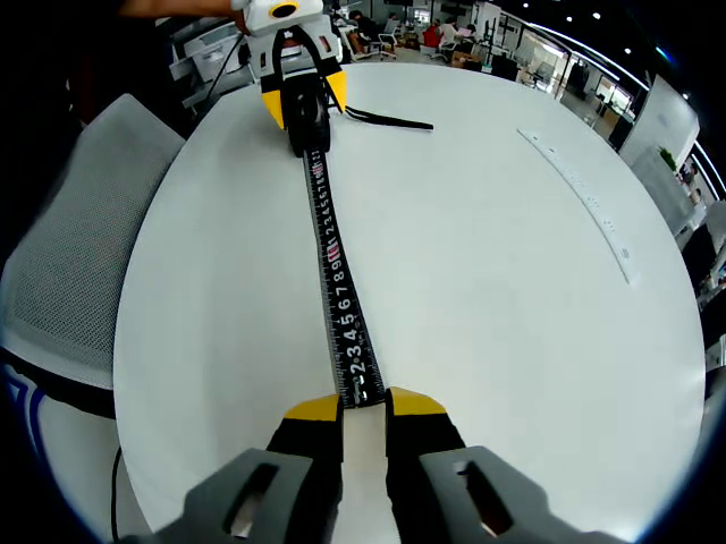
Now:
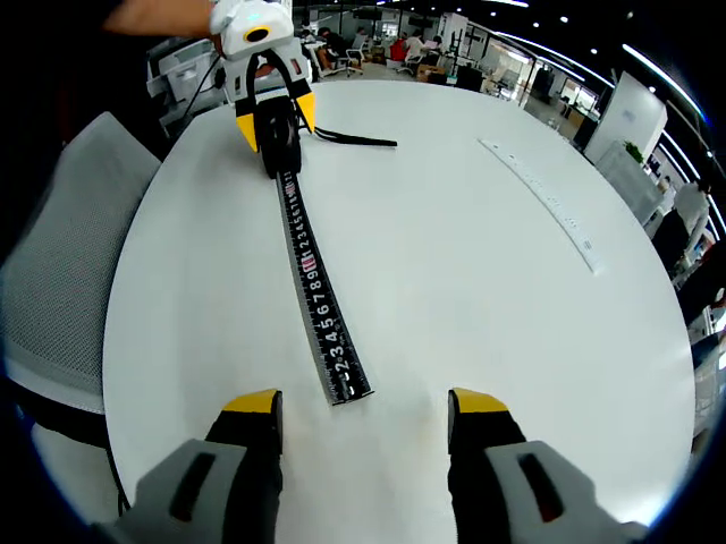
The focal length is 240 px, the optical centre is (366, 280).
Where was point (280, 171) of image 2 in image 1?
[308, 150]
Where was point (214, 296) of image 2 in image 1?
[233, 280]
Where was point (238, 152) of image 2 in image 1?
[266, 131]
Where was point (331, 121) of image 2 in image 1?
[363, 102]
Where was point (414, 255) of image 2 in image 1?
[449, 248]
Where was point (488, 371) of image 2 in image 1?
[515, 381]
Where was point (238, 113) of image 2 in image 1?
[264, 90]
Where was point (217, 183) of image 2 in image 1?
[242, 162]
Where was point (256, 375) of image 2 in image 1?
[271, 367]
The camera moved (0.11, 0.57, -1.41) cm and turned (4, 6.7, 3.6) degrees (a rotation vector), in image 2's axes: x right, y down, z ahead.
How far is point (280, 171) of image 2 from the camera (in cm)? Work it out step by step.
In image 1: (308, 150)
Lens distortion: too large to triangulate
Estimated depth: about 23.7 cm
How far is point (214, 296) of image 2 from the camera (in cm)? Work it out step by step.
In image 1: (233, 280)
Lens distortion: too large to triangulate
Estimated depth: about 16.8 cm
